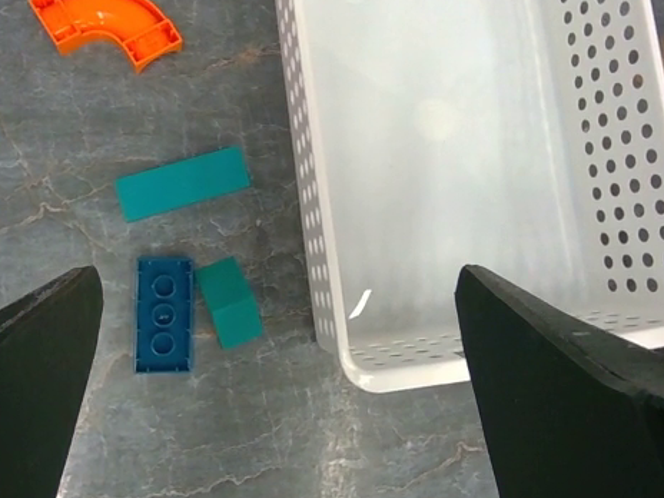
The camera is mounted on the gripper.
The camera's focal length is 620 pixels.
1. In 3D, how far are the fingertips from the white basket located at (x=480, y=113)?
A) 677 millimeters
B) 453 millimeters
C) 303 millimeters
C
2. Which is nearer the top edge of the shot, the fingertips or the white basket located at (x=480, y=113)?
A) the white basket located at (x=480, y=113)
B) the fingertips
A
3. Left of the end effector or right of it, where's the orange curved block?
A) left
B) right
A
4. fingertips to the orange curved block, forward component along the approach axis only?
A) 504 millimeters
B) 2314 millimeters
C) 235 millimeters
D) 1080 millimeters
C
